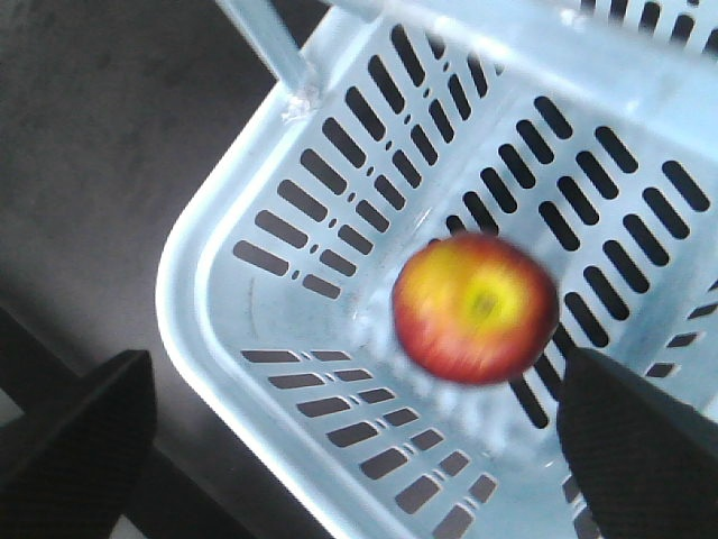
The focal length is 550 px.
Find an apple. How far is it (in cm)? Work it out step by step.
Position in the image: (475, 303)
Edge pixels: (404, 268), (541, 350)
Size in pixels = √((541 − 404)² + (350 − 268)²) = 160 px
Actual size ≈ 7.5 cm
Distance = focal length × actual size / size in pixels = 550 × 7.5 / 160 = 25.8 cm
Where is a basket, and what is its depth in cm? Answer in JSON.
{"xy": [572, 152], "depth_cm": 32.5}
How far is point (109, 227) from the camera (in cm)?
43.6
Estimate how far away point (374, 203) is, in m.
0.30
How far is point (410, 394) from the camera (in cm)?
30.1
